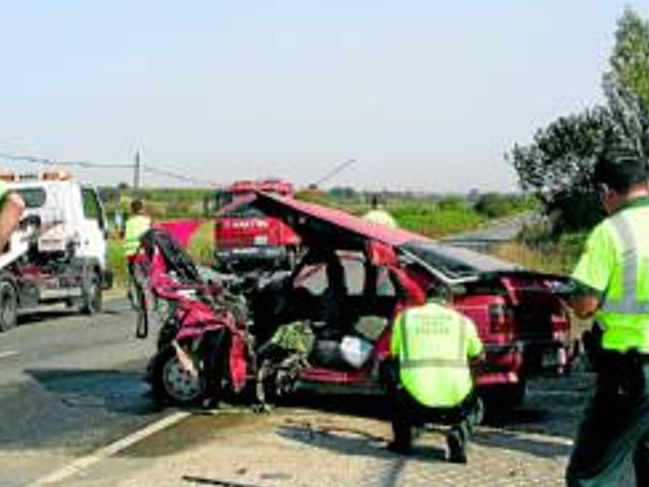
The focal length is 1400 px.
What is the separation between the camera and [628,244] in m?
5.72

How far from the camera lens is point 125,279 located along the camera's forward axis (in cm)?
3378

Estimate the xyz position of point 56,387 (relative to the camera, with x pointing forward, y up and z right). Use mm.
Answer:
(13463, -1384, -2583)

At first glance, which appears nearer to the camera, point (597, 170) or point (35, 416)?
point (597, 170)

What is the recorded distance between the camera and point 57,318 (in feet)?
77.9

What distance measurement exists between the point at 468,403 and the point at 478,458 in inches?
14.4

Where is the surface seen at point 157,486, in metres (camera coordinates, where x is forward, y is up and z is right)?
(8.16, -1.42, -0.97)

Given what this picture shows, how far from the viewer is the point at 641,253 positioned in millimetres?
5719

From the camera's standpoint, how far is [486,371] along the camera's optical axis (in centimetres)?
1043

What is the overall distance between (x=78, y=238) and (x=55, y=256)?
2.33 feet

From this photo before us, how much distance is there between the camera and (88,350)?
56.2ft

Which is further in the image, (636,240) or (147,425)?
(147,425)

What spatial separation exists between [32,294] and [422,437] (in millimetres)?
12810

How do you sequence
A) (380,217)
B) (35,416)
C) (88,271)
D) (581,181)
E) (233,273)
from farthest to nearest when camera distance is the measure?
(581,181)
(88,271)
(380,217)
(233,273)
(35,416)

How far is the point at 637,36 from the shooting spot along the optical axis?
162 feet

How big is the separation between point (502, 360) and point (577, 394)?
236 cm

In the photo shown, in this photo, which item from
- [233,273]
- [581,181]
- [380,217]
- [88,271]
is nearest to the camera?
[233,273]

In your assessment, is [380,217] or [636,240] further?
[380,217]

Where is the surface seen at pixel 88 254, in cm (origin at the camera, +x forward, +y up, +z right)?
(2430, -19, -411)

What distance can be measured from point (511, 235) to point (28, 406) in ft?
174

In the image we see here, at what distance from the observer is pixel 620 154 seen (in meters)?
6.01

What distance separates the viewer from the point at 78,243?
2386 cm

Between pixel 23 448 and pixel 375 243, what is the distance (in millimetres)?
3070
